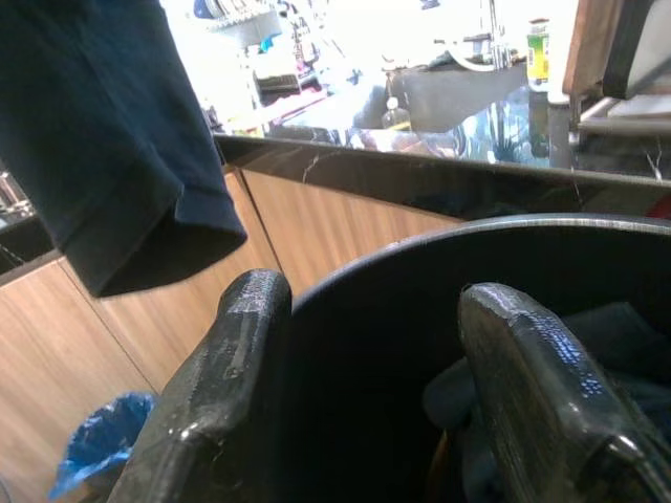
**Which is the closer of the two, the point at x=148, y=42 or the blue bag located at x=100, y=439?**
point at x=148, y=42

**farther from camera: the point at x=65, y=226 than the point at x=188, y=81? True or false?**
false

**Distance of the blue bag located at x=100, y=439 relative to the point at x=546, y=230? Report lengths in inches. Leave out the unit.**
47.2

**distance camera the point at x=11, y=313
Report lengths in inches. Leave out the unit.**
37.0

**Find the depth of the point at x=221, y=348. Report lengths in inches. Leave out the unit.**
2.6

